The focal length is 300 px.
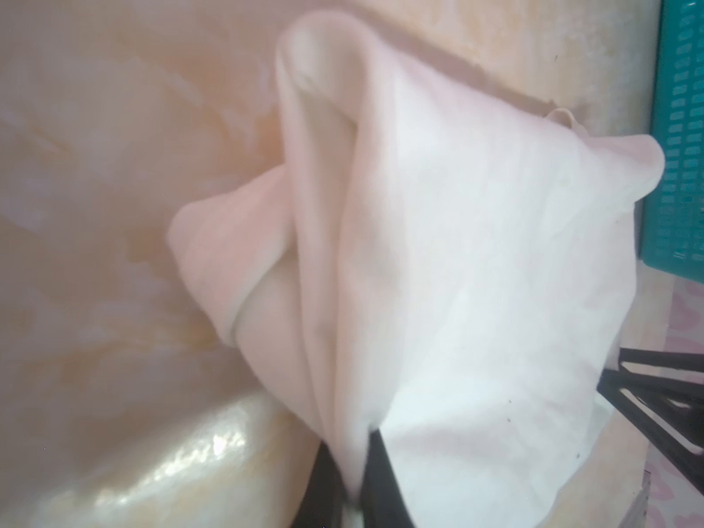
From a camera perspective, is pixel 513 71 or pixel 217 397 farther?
pixel 513 71

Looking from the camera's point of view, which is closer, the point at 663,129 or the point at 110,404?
the point at 110,404

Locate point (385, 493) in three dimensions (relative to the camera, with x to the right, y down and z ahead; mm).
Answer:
(7, 46, 63)

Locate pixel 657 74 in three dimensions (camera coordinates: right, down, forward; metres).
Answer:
(0.305, -0.176, 0.293)

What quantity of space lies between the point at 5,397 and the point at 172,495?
53 millimetres

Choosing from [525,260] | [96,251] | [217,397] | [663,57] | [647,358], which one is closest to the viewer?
[96,251]

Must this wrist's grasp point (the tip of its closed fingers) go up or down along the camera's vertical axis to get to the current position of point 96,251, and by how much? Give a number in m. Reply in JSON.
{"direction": "up", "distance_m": 0.054}

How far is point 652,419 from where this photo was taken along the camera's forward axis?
0.195 m

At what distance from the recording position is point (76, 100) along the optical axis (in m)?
0.071

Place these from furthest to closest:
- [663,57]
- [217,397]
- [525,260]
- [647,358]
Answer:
[663,57] > [647,358] > [525,260] > [217,397]

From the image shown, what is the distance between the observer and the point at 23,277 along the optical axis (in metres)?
0.070

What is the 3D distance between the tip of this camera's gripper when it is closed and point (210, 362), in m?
0.050

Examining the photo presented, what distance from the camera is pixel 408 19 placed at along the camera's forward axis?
4.39 inches

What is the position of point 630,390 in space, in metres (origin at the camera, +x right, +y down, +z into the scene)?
(0.177, 0.075, 0.187)

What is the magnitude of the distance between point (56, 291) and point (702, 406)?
314 mm

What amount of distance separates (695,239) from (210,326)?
1.398ft

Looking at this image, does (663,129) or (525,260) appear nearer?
(525,260)

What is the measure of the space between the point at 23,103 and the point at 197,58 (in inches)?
1.58

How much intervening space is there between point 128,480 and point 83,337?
4.3cm

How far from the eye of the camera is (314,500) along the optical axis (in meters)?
0.062

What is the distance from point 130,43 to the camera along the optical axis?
7.5cm

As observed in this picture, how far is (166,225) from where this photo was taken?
8.4 centimetres

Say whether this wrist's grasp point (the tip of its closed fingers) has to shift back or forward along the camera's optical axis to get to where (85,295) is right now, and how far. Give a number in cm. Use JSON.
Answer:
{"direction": "back", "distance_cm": 1.8}

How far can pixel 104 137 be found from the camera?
0.244 ft

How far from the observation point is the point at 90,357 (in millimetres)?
79

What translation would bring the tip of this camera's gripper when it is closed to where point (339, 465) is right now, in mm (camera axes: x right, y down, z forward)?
(-3, -5, -22)

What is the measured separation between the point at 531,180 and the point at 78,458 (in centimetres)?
20.0
